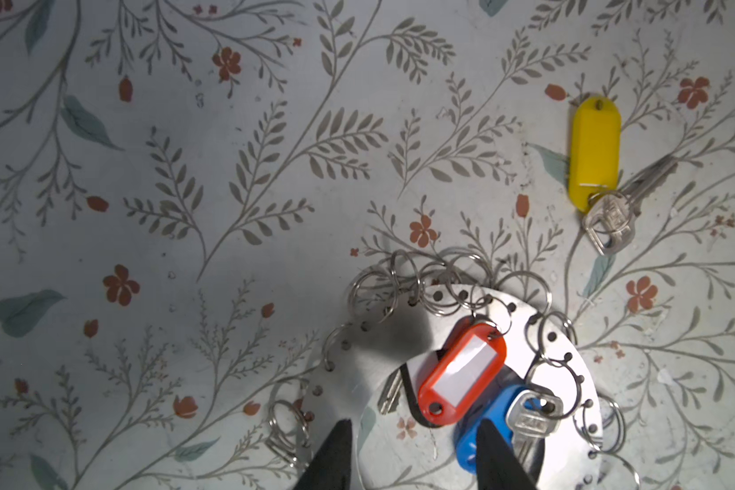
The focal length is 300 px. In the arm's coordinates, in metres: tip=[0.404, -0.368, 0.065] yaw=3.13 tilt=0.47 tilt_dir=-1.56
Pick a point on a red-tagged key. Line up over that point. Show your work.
Red-tagged key: at (469, 367)
Going straight down, the gripper lands at: (410, 383)
Gap right in the picture ≈ 0.026 m
Gap up in the picture ≈ 0.010 m
Picture right, in the arm's axes = (cos(yaw), sin(yaw)) = (cos(3.13), sin(3.13)) = (-1.000, 0.012)
Picture up, in the arm's axes = (-sin(yaw), cos(yaw)) = (-0.012, -1.000)
Move = gap right × picture right + gap up × picture up = 0.026 × (-1.000, 0.012) + 0.010 × (-0.012, -1.000) = (-0.026, -0.010) m
New position = tip + move = (0.404, -0.368) + (-0.026, -0.010) = (0.378, -0.378) m
Length of the move = √((-0.026)² + (-0.010)²) = 0.028 m
Already lined up (within 0.02 m)? 0.028 ≥ 0.02, so no
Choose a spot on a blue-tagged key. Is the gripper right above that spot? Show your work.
Blue-tagged key: at (466, 439)
Going straight down, the gripper lands at: (410, 383)
Gap right in the picture ≈ 0.026 m
Gap up in the picture ≈ -0.023 m
Picture right, in the arm's axes = (cos(yaw), sin(yaw)) = (cos(3.13), sin(3.13)) = (-1.000, 0.012)
Picture up, in the arm's axes = (-sin(yaw), cos(yaw)) = (-0.012, -1.000)
Move = gap right × picture right + gap up × picture up = 0.026 × (-1.000, 0.012) + (-0.023) × (-0.012, -1.000) = (-0.026, 0.023) m
New position = tip + move = (0.404, -0.368) + (-0.026, 0.023) = (0.378, -0.345) m
Length of the move = √((-0.026)² + 0.023²) = 0.035 m
Lined up (within 0.02 m)? 0.035 ≥ 0.02, so no
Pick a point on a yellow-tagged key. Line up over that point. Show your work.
Yellow-tagged key: at (593, 167)
Going straight down, the gripper lands at: (410, 383)
Gap right in the picture ≈ 0.084 m
Gap up in the picture ≈ 0.093 m
Picture right, in the arm's axes = (cos(yaw), sin(yaw)) = (cos(3.13), sin(3.13)) = (-1.000, 0.012)
Picture up, in the arm's axes = (-sin(yaw), cos(yaw)) = (-0.012, -1.000)
Move = gap right × picture right + gap up × picture up = 0.084 × (-1.000, 0.012) + 0.093 × (-0.012, -1.000) = (-0.085, -0.092) m
New position = tip + move = (0.404, -0.368) + (-0.085, -0.092) = (0.319, -0.460) m
Length of the move = √((-0.085)² + (-0.092)²) = 0.125 m
Already lined up (within 0.02 m)? 0.125 ≥ 0.02, so no
